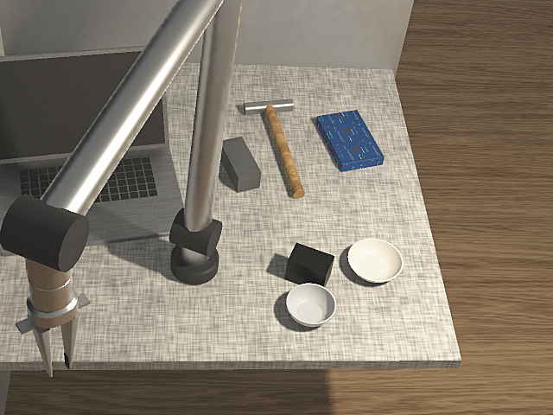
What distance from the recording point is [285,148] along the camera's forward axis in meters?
1.934

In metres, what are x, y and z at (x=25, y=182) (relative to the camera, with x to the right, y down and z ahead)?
(-0.502, -0.049, 1.814)

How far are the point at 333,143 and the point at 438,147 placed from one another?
3.477 ft

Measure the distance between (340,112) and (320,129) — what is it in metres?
0.062

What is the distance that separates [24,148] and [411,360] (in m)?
0.877

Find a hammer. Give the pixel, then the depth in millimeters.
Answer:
[279,137], 1955 millimeters

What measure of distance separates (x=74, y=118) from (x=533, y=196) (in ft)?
5.131

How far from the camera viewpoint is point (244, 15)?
204.8cm

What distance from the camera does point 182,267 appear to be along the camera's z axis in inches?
66.05

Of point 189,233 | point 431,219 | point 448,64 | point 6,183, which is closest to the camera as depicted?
point 189,233

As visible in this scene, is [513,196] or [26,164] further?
[513,196]

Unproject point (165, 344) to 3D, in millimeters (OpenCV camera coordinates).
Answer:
(-196, 242, 1602)

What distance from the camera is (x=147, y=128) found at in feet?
6.212

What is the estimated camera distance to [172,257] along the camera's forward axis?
5.554 ft

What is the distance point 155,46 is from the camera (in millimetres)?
1174

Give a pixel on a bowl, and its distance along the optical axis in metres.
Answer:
(311, 304), 1.687 metres

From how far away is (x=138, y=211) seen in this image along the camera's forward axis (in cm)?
179.1

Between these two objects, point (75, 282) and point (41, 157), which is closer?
point (75, 282)

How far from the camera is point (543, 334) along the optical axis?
246.8cm
